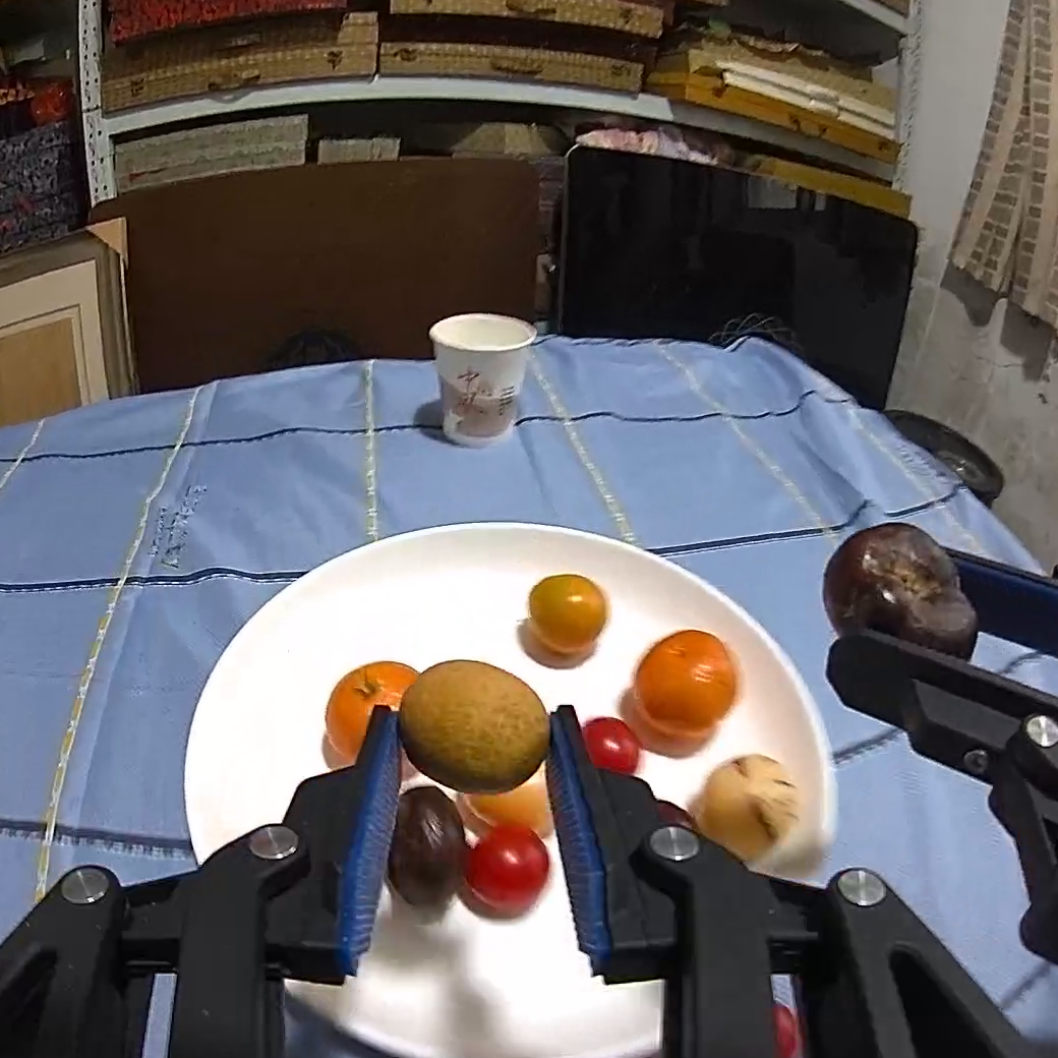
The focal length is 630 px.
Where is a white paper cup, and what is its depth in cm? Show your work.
Pixel: (480, 395)
Edges: (437, 379), (523, 379)
Size in pixels = 523 − 437 = 86 px
True size ≈ 6.0 cm
Distance = focal length × true size / size in pixels = 630 × 6.0 / 86 = 44.0 cm
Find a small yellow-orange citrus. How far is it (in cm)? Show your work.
Pixel: (568, 610)
Edges: (530, 591), (600, 633)
Size in pixels = √((600 − 530)² + (633 − 591)²) = 82 px
True size ≈ 3.8 cm
Distance = focal length × true size / size in pixels = 630 × 3.8 / 82 = 29.2 cm
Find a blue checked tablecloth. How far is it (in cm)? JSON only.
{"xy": [21, 613], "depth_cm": 30.7}
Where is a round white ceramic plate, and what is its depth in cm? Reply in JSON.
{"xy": [235, 714], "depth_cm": 23.8}
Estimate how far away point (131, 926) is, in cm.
6.3
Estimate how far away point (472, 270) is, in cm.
115.5
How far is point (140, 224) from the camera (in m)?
0.950
